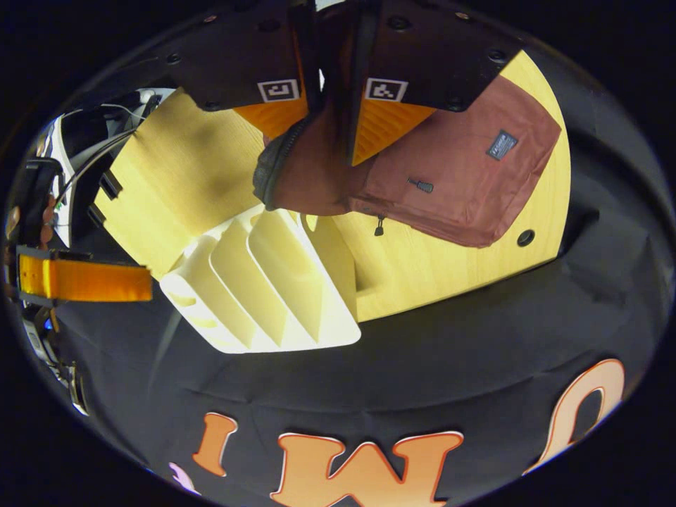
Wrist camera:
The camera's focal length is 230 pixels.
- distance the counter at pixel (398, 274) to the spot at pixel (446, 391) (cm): 30.7
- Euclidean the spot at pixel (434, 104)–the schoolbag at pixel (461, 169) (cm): 25.8
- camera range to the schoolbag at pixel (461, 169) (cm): 26.5
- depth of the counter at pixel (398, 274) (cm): 48.7
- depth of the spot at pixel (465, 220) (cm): 31.4
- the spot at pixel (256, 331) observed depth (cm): 45.3
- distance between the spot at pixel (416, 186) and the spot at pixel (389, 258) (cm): 19.6
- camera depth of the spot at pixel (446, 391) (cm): 30.7
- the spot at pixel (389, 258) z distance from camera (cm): 45.5
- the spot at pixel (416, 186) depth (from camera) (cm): 30.3
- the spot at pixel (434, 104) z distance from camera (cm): 6.1
